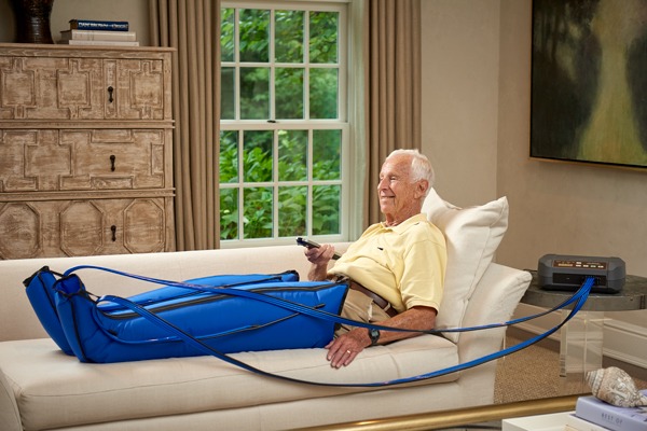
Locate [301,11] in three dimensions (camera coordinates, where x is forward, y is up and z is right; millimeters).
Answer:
(5945, 1256, -136)

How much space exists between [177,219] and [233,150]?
67cm

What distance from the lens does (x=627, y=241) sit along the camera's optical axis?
527 centimetres

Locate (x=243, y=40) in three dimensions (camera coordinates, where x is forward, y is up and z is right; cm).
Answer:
(582, 105, -48)

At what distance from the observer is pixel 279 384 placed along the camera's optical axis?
3213mm

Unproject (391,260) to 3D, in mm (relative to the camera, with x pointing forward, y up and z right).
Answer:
(3625, -168, 257)

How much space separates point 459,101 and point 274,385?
349 centimetres

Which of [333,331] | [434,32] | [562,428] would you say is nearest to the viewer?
[562,428]

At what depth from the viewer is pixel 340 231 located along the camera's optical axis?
20.2 feet

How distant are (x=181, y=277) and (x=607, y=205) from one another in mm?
2656

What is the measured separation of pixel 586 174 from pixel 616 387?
3457mm

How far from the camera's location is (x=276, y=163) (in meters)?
5.98

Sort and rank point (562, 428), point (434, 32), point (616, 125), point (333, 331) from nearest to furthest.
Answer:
1. point (562, 428)
2. point (333, 331)
3. point (616, 125)
4. point (434, 32)

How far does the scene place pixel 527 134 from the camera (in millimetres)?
6059

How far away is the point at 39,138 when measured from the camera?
482 centimetres

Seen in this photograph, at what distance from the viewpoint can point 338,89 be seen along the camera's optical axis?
6.09m

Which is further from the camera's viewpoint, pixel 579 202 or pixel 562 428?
pixel 579 202

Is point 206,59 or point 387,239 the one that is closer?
point 387,239

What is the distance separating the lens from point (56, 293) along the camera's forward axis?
3033 mm

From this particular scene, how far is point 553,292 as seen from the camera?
368 cm

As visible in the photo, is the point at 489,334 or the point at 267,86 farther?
the point at 267,86

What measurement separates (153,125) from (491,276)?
2.16 meters

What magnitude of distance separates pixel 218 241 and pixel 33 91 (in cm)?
136
